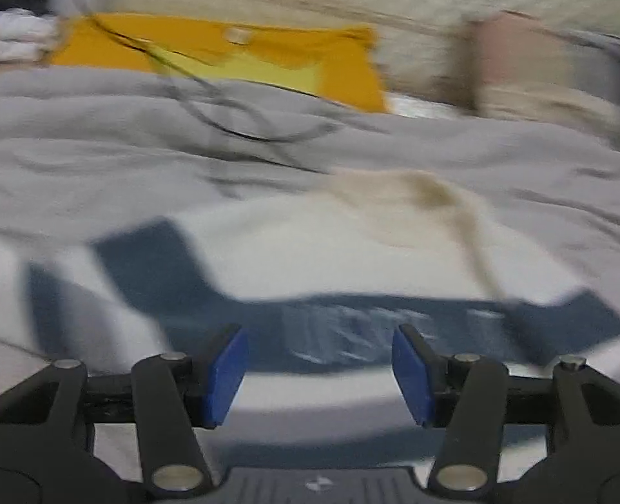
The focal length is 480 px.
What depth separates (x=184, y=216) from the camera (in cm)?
48.9

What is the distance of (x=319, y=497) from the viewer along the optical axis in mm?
58

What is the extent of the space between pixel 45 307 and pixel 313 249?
28.2cm

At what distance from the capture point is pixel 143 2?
0.93 m

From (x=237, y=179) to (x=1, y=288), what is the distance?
344 millimetres

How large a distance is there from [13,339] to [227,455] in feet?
0.68

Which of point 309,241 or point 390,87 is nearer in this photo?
point 309,241

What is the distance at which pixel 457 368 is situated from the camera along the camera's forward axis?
104mm

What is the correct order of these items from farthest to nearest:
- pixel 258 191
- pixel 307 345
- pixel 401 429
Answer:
pixel 258 191
pixel 307 345
pixel 401 429

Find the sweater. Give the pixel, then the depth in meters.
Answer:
[296,256], 0.504 meters

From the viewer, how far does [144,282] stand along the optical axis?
16.72 inches

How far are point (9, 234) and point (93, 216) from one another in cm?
9.9

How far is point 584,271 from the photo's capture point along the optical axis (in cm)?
58.9

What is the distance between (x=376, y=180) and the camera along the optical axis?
0.61m

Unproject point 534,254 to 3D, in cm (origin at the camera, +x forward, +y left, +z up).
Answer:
(54.3, -27.6, -0.5)

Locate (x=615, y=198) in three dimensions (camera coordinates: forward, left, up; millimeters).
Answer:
(764, -576, 94)

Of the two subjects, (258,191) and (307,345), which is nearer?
(307,345)

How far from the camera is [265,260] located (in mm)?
489
